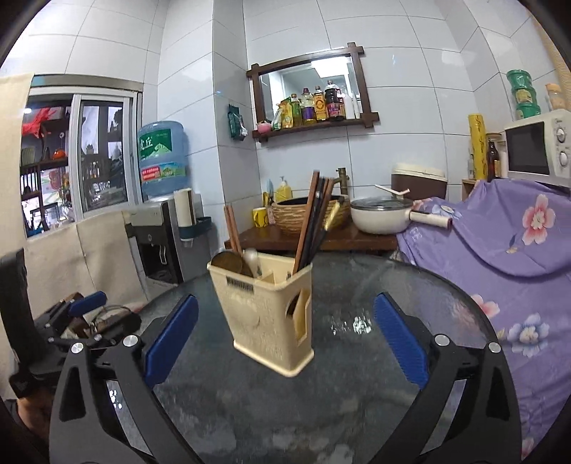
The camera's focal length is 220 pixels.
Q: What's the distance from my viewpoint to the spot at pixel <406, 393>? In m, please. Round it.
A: 0.19 m
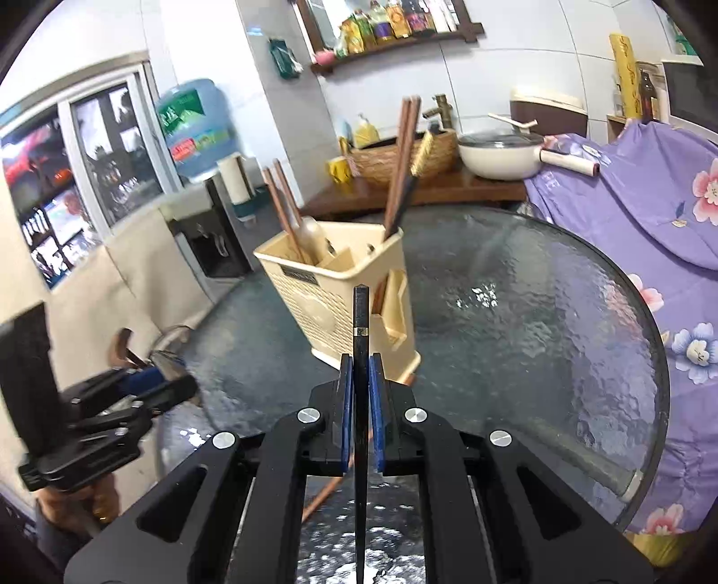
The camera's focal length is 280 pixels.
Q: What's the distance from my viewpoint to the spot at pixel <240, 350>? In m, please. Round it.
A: 0.41 m
